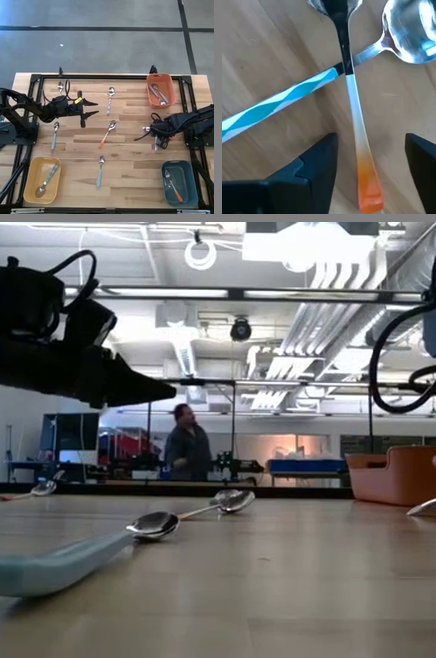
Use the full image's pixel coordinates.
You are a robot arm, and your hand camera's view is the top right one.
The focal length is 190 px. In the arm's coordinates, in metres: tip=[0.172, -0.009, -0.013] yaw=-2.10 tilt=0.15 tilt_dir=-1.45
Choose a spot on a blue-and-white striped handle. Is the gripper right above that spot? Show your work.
Blue-and-white striped handle: pixel (253, 119)
Going straight down, the gripper lands at: (376, 140)
Gap right in the picture ≈ -0.060 m
Gap up in the picture ≈ 0.018 m
Picture right, in the arm's axes = (cos(yaw), sin(yaw)) = (cos(-2.10), sin(-2.10)) = (-0.505, -0.863)
Picture up, in the arm's axes = (-sin(yaw), cos(yaw)) = (0.863, -0.505)
Move = gap right × picture right + gap up × picture up = -0.060 × (-0.505, -0.863) + 0.018 × (0.863, -0.505) = (0.046, 0.043) m
Target = tip + move = (0.172, -0.009) + (0.046, 0.043) = (0.218, 0.034) m
Distance to move = √(0.046² + 0.043²) = 0.063 m
Lined up (within 0.02 m)? 0.063 ≥ 0.02, so no
